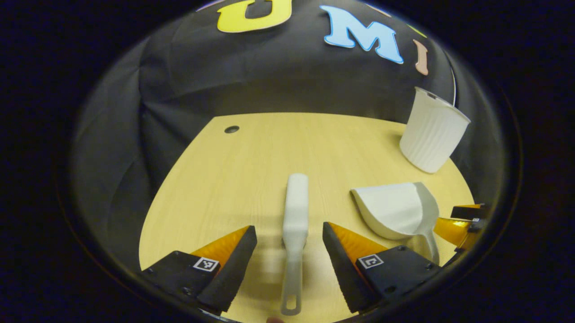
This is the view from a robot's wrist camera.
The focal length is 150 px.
From the viewpoint of this photo, the surface at column 229, row 71 is thirty-four centimetres away.
Between the surface at column 344, row 63 and the surface at column 363, row 108, the lens is nearest to the surface at column 344, row 63.
Given the surface at column 319, row 79 and the surface at column 271, row 109, the farther one from the lens is the surface at column 271, row 109.
Seen from the camera, the surface at column 232, row 83 lies at a depth of thirty-eight centimetres.
From the lens, the surface at column 352, row 93 is about thirty-nine centimetres away.
